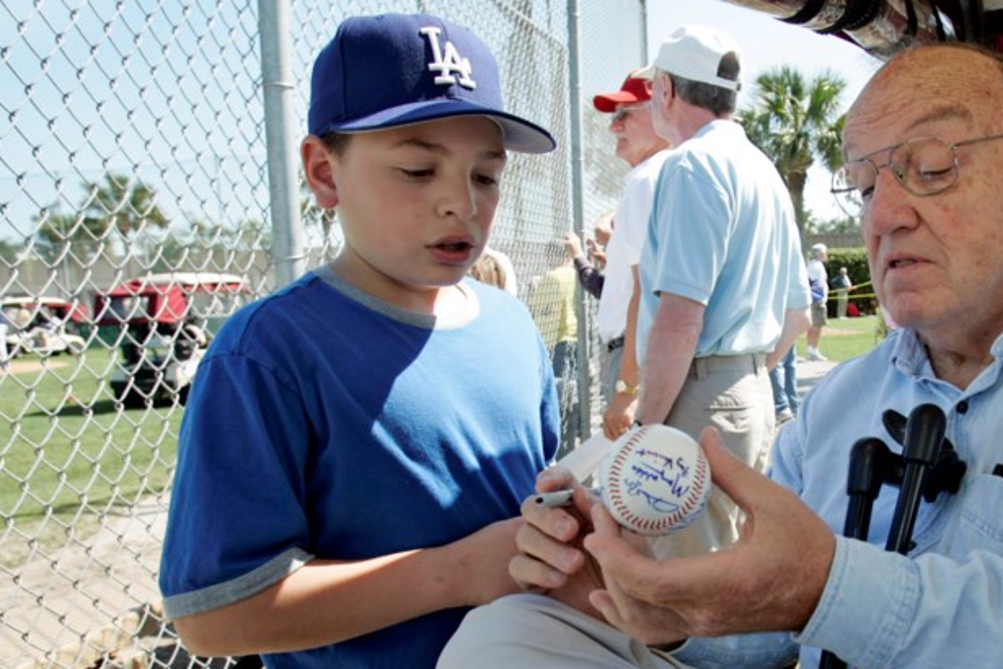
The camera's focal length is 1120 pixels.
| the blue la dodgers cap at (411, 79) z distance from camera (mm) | 927 |
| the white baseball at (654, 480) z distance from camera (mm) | 864 |
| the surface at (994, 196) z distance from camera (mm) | 989 |
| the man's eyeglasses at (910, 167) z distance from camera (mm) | 998 |
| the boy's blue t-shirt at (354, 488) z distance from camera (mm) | 921 |
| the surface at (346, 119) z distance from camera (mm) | 928 |
